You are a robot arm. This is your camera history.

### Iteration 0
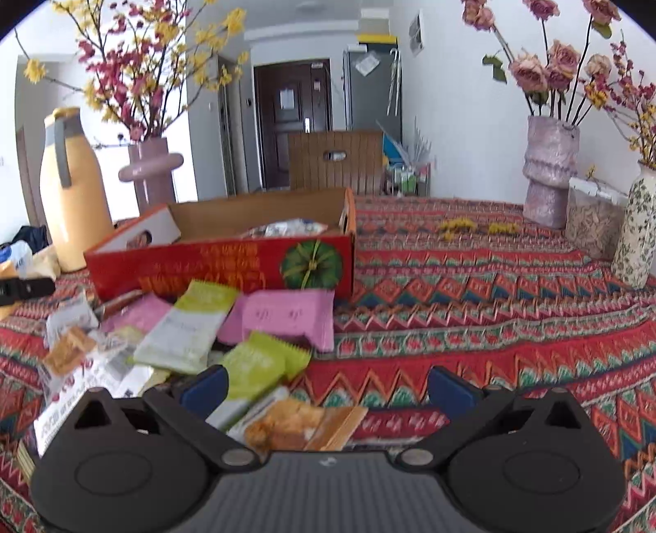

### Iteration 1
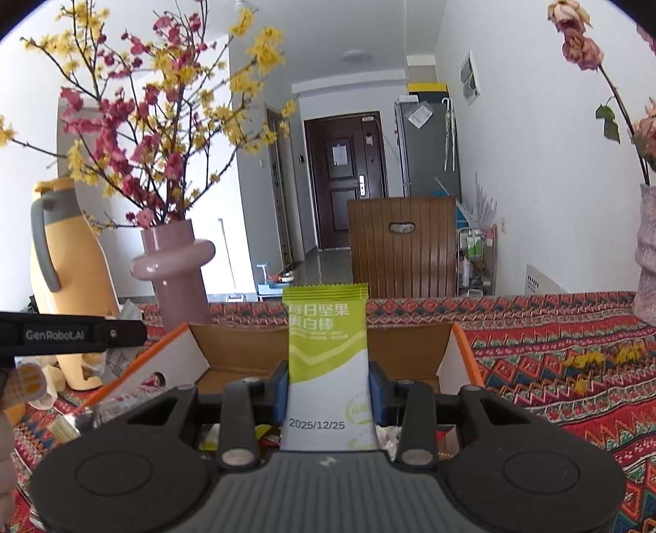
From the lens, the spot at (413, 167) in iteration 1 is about 269.6 cm away.
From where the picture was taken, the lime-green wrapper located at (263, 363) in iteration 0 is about 20.0 cm away.
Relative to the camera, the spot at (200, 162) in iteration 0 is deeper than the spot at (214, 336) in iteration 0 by 243.7 cm.
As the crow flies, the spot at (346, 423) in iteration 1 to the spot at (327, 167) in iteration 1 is 482.7 cm.
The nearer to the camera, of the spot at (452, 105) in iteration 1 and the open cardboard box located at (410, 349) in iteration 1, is the open cardboard box located at (410, 349) in iteration 1.
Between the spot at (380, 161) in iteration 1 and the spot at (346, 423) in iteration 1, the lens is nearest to the spot at (346, 423) in iteration 1.
